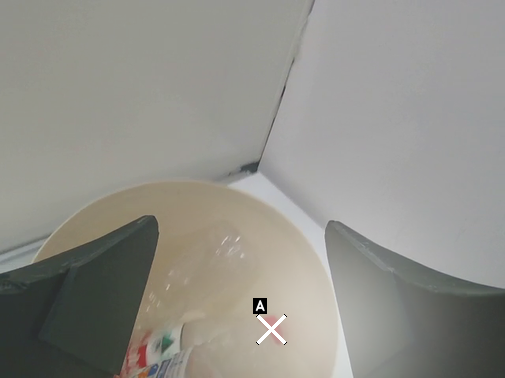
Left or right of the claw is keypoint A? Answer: right
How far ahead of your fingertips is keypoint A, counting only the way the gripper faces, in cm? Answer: 0.9
